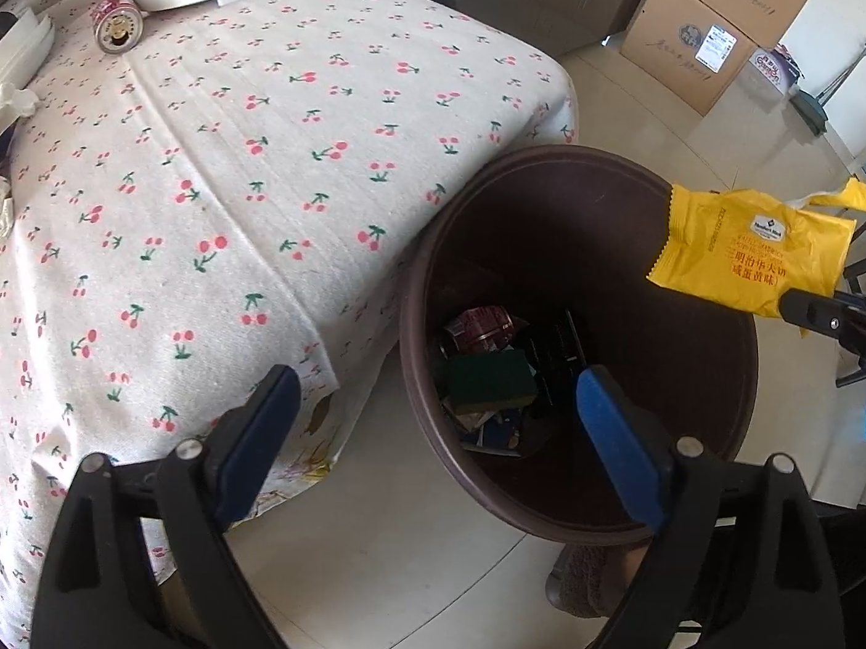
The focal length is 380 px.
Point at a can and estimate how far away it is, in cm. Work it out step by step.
Pixel: (482, 325)
Endpoints: (446, 333), (515, 326)
Apparent size = √((515 − 446)² + (333 − 326)²) = 69 px
True size ≈ 8.4 cm
Distance from the camera = focal length × true size / apparent size = 380 × 8.4 / 69 = 46.3 cm
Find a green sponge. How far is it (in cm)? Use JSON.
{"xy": [492, 382], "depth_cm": 37.3}
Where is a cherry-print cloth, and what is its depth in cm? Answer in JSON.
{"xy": [219, 177], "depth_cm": 16.0}
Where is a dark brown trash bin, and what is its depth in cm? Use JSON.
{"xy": [428, 263], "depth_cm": 18.9}
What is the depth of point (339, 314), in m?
0.16
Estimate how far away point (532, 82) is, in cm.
23.0
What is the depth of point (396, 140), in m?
0.18
